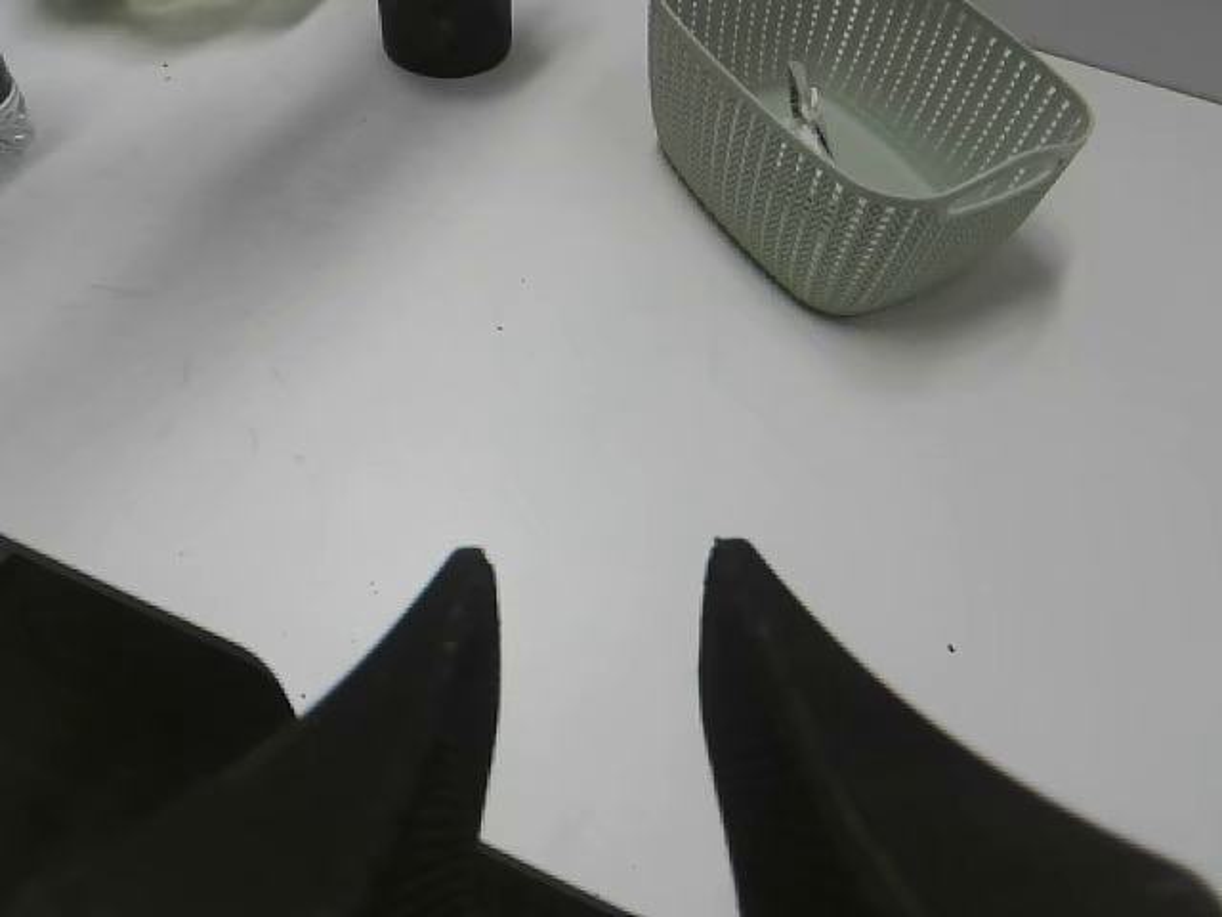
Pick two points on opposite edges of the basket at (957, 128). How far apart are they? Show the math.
Actual size ≈ 19.5 cm
Opposite edges: (667, 157), (1072, 157)
Apparent size = 1072 − 667 = 405 px
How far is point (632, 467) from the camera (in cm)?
40.5
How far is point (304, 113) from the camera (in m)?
0.527
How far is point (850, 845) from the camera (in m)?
0.062
